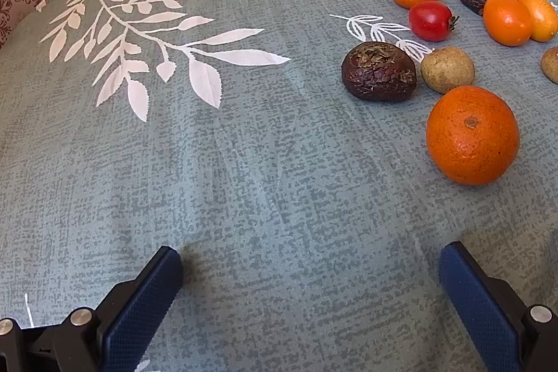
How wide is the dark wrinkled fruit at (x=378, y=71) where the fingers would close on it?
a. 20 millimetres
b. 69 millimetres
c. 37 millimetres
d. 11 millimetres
c. 37 millimetres
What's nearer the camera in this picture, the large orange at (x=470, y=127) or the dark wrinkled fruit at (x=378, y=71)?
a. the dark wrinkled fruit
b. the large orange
b. the large orange
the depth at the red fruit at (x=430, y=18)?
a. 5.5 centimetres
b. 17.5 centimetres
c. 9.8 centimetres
b. 17.5 centimetres
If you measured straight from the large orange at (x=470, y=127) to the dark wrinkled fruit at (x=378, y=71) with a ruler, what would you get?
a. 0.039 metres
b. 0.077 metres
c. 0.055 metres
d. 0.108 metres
c. 0.055 metres
